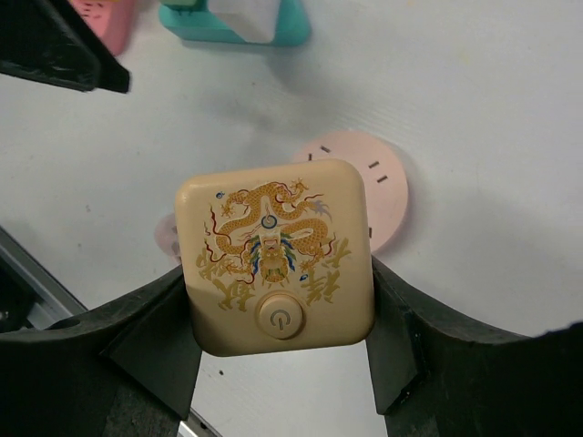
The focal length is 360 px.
Operator: For a robot that picked up the pink round socket seen at column 381, row 170, which way would it carry it to reach the beige cube socket seen at column 274, row 238, left or right in the frame?
Robot: left
Operator: Compared with 0.1 m, is the beige cube socket seen at column 274, row 238 wider?
Robot: no
Operator: Looking from the pink round socket seen at column 381, row 170 in the image, is the beige cube socket seen at column 274, row 238 up or down?
Robot: down
Operator: If the gripper picked up the beige cube socket seen at column 274, row 238, would it bring it closer to the camera or farther from the camera to place it at the pink round socket seen at column 381, row 170?
Robot: farther
